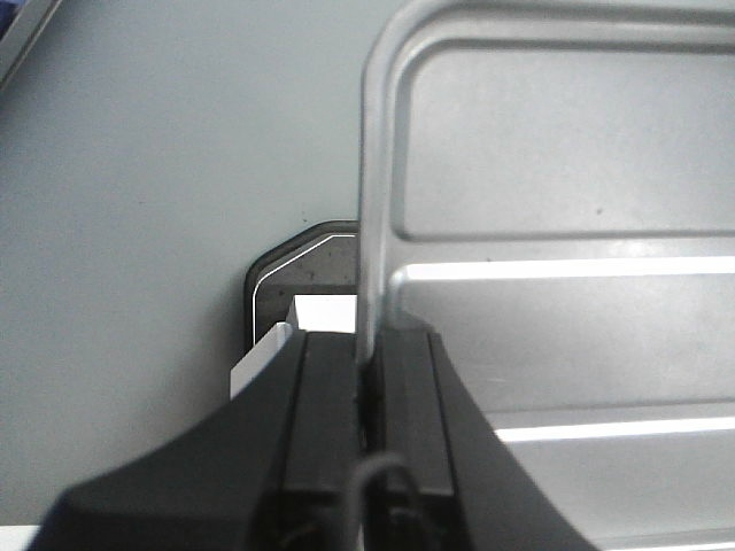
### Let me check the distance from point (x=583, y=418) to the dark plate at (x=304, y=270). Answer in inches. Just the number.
28.3

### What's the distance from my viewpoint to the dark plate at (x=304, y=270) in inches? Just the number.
33.6

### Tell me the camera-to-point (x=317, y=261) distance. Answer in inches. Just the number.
33.6

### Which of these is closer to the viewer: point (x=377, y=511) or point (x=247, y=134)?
point (x=377, y=511)

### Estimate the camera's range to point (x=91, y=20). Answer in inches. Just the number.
33.8

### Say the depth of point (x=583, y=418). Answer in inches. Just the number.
5.8

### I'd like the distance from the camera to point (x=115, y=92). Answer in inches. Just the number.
34.5

